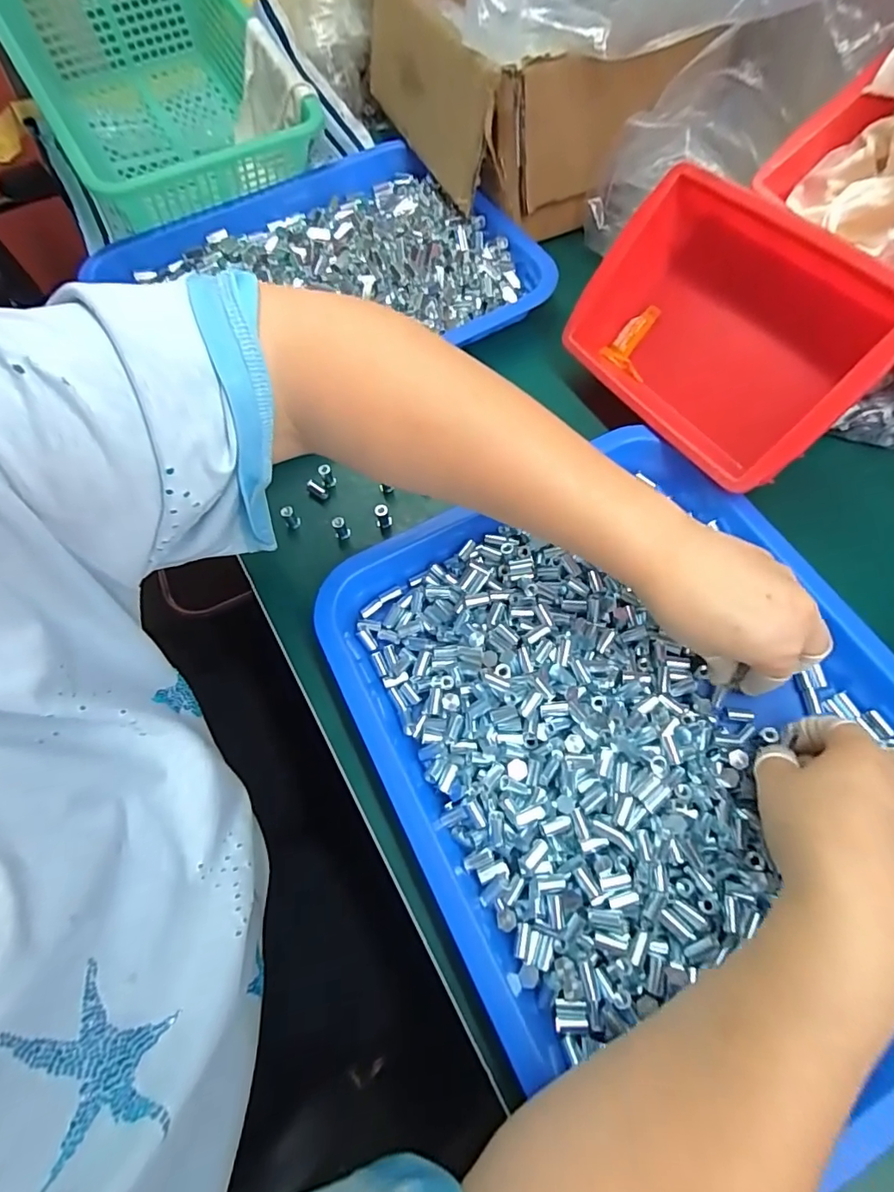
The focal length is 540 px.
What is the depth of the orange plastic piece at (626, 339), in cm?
44.1
